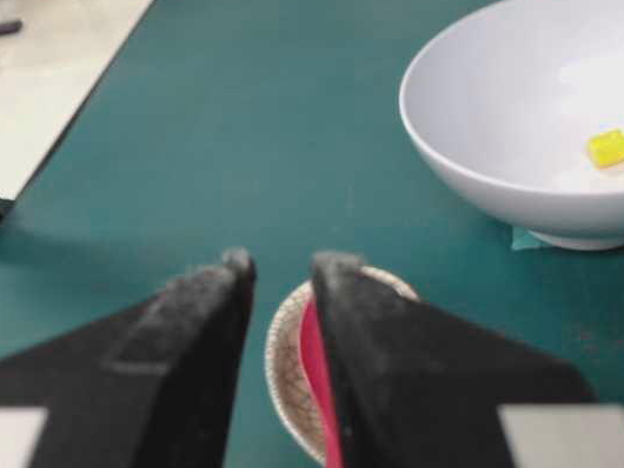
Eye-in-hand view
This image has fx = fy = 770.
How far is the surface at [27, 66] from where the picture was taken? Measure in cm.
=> 177.4 cm
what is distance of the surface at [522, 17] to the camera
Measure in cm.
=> 35.5 cm
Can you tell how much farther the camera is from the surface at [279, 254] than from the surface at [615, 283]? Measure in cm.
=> 5.8 cm
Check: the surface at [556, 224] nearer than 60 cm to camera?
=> yes
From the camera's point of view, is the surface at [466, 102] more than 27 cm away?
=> yes
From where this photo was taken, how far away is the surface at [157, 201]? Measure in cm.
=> 41.0 cm
